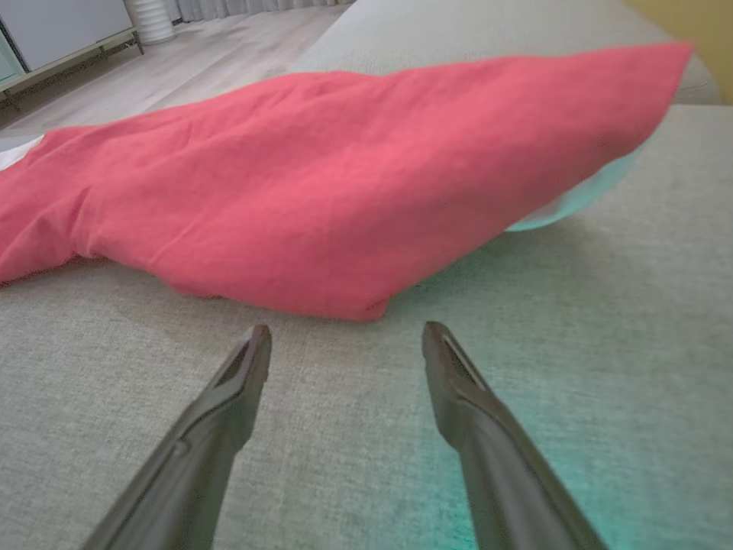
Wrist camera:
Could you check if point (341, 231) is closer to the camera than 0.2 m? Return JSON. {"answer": true}
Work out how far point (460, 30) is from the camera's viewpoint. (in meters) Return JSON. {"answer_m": 0.527}
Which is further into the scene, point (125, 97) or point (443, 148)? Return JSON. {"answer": "point (125, 97)"}
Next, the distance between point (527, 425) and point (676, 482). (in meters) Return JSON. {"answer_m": 0.037}
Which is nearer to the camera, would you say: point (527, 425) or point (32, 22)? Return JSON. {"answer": "point (527, 425)"}
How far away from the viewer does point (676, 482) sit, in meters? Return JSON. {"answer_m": 0.094}
